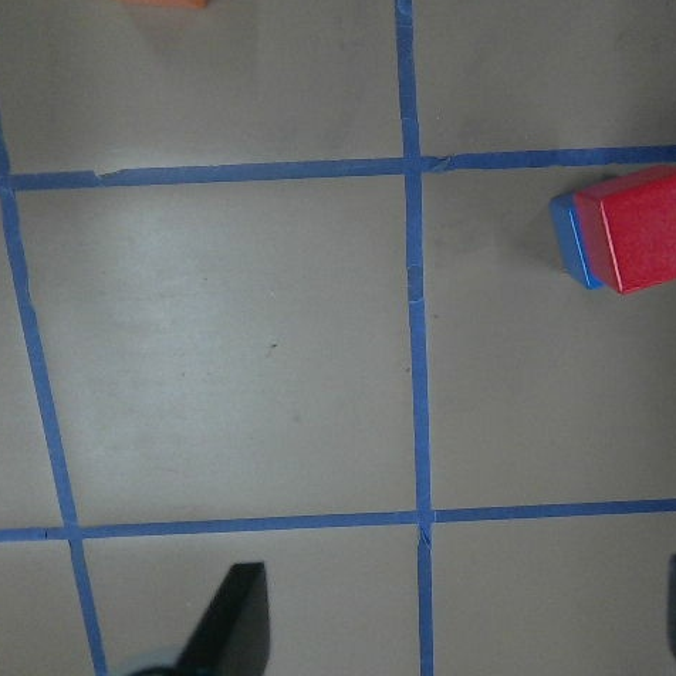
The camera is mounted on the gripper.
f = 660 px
<question>Is the red block seen at 644,222 left or right of the gripper, and by how much in cm? Number only. Use signs: + is left.</question>
<answer>-10.1</answer>
<question>you need to point at the red block seen at 644,222 - up or down in your camera picture?</question>
<answer>up</answer>
<question>How much further along its pointing direction must the tool tip go to reach the level of the red block seen at 644,222 in cm? Number only.</question>
<answer>17.9</answer>
